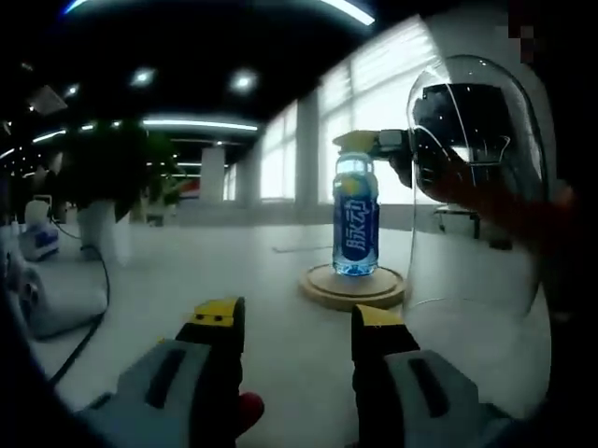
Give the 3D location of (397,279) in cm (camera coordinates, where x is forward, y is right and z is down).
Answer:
(26.9, 14.5, 9.6)

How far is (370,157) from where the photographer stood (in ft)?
0.86

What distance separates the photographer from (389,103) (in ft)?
5.06

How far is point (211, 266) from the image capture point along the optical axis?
0.36m

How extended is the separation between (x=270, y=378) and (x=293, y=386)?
0.71 inches

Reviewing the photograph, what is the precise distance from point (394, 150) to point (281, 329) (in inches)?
10.20

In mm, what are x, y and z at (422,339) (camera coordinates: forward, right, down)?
(134, 112, 114)

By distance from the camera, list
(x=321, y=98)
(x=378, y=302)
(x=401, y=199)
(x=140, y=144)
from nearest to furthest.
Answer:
(x=378, y=302)
(x=140, y=144)
(x=401, y=199)
(x=321, y=98)

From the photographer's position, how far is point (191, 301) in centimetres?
20.4

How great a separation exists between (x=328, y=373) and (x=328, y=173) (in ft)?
8.16

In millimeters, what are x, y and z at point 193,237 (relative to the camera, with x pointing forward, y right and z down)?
(691, -429, 80)

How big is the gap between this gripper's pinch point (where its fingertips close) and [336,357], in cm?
7.0

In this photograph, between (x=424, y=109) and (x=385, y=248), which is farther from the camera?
(x=385, y=248)

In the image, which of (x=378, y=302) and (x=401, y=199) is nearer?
(x=378, y=302)

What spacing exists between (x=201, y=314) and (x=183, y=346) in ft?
0.10

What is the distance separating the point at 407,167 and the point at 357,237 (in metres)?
0.13

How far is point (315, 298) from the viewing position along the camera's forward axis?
235 millimetres

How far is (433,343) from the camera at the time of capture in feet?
0.41

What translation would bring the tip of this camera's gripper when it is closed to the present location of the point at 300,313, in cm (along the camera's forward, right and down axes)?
(8.2, -0.1, 5.9)

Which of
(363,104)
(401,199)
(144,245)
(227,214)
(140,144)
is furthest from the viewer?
(363,104)

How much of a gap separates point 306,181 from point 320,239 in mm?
2272

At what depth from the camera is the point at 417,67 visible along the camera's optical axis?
1162mm

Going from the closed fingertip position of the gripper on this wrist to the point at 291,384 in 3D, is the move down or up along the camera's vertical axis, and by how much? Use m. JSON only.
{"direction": "down", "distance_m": 0.064}

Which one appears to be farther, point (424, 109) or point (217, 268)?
point (217, 268)

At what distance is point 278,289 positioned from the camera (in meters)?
0.28

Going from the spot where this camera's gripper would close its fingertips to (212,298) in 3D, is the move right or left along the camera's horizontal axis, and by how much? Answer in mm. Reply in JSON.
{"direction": "left", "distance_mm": 117}

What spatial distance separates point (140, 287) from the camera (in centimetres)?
20.9
